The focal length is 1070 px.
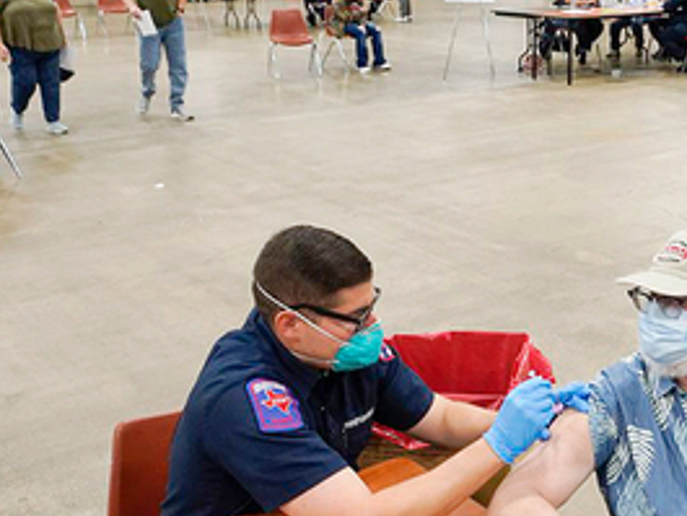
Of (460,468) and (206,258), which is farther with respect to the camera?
(206,258)

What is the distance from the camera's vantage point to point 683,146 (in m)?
8.85

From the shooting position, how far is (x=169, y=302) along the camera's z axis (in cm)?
609

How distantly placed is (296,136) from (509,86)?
11.2 feet

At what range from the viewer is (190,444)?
228 cm

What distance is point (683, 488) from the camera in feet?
6.74

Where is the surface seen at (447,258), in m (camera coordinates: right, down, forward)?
(0.63, 0.00, 6.41)

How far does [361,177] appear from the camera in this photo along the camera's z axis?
28.0 ft

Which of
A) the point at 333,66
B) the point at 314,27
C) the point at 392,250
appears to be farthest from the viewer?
the point at 314,27

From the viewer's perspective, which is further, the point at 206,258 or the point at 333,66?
the point at 333,66

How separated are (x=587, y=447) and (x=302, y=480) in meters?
0.57

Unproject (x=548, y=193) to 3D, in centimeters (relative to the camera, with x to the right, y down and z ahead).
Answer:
(150, -47, 769)

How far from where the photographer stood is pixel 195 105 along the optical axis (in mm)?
12189

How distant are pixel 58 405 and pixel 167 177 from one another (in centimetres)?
415

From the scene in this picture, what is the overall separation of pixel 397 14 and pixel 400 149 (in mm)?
11956

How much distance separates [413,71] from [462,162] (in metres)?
5.42

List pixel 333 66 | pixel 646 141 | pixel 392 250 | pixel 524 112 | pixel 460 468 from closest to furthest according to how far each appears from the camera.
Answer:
pixel 460 468
pixel 392 250
pixel 646 141
pixel 524 112
pixel 333 66

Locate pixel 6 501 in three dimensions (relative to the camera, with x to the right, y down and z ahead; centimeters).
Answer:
(-117, 88, 422)

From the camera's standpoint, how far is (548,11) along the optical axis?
12421 mm

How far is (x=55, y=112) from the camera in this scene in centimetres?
1077

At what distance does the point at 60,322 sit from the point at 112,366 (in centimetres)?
75

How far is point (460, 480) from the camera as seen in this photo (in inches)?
81.2

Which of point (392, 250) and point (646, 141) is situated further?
point (646, 141)
